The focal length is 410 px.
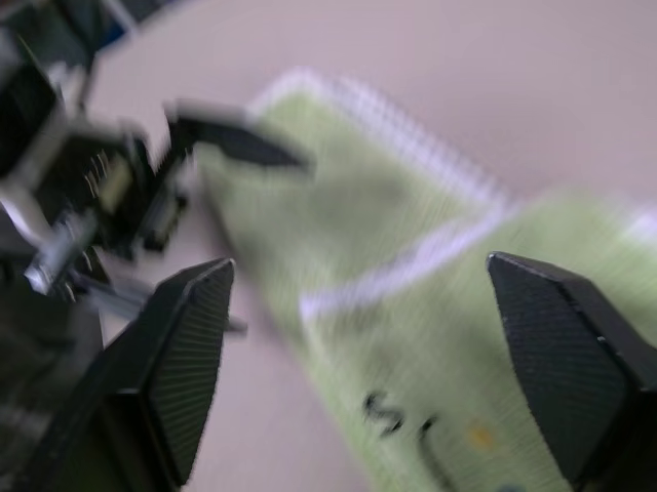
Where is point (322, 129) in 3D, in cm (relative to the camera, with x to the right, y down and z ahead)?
(0.0, -7.4, 25.8)

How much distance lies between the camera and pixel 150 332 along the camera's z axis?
65 millimetres

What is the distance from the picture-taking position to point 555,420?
2.93 inches

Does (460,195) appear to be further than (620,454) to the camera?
Yes

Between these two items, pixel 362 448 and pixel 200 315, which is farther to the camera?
pixel 362 448

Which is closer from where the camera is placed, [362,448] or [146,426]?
[146,426]

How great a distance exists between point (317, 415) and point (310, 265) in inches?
2.79

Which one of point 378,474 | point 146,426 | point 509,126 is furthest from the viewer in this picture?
point 509,126

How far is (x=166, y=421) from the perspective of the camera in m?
0.062

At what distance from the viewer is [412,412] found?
14.6 cm

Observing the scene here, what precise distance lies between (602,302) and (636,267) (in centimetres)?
9.3

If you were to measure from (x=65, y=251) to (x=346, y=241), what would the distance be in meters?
0.120

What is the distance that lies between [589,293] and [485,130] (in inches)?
6.15

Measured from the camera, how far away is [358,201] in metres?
0.214

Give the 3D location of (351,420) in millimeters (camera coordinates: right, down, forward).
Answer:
(11, 68, 156)

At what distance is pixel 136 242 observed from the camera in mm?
184

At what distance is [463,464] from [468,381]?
27mm

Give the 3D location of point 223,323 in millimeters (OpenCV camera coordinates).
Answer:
(-23, 18, 95)

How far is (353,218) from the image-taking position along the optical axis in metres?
0.208

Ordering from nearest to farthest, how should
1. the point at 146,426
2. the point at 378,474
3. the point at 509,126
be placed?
the point at 146,426 → the point at 378,474 → the point at 509,126

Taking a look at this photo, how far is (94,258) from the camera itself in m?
0.167

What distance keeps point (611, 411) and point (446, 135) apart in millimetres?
179

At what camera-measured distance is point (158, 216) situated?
0.191 meters
